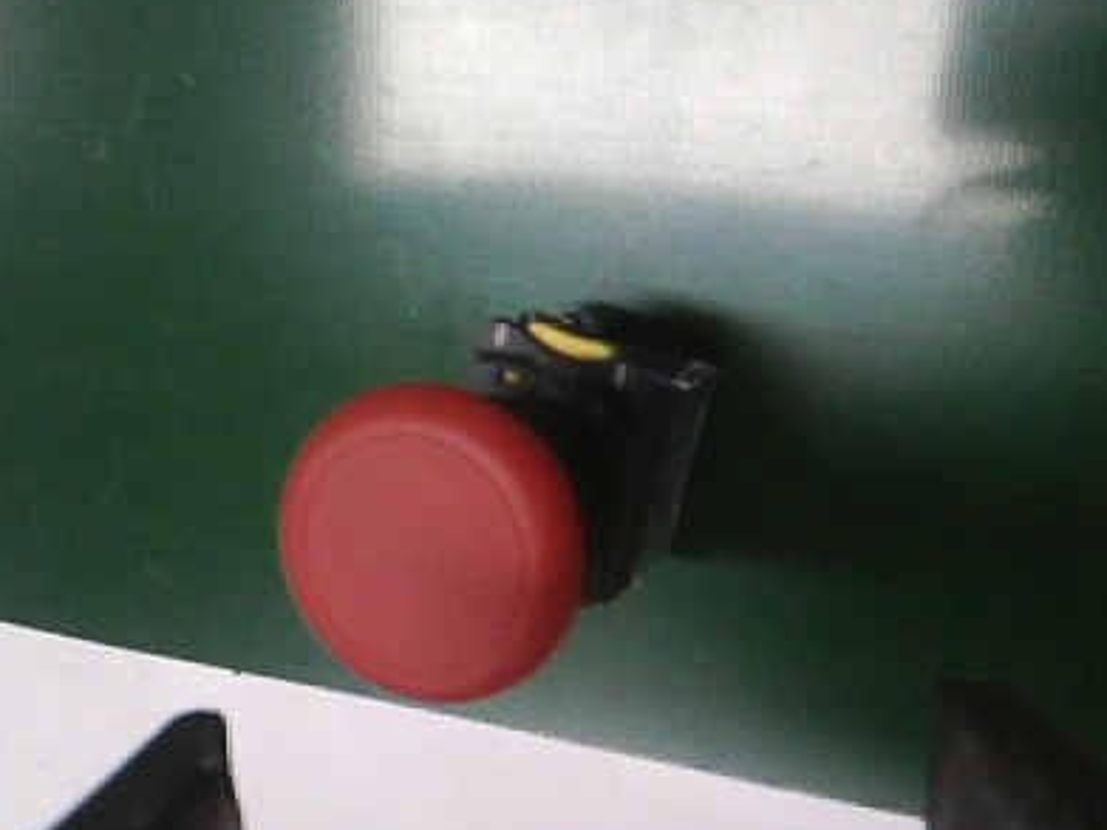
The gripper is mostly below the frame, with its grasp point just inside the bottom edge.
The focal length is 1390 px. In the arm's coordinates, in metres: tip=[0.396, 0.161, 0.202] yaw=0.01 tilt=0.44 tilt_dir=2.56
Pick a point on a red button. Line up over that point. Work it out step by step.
Red button: at (431, 542)
Spot straight below the gripper: (855, 548)
Error right in the picture ≈ -0.039 m
Error up in the picture ≈ 0.012 m
Picture right, in the arm's axes = (cos(yaw), sin(yaw)) = (cos(0.01), sin(0.01)) = (1.000, 0.010)
Picture up, in the arm's axes = (-sin(yaw), cos(yaw)) = (-0.010, 1.000)
Move = error right × picture right + error up × picture up = -0.039 × (1.000, 0.010) + 0.012 × (-0.010, 1.000) = (-0.039, 0.012) m
Goal = tip + move = (0.396, 0.161) + (-0.039, 0.012) = (0.357, 0.173) m
Distance to move = √((-0.039)² + 0.012²) = 0.041 m
Already lined up (within 0.02 m)? 0.041 ≥ 0.02, so no
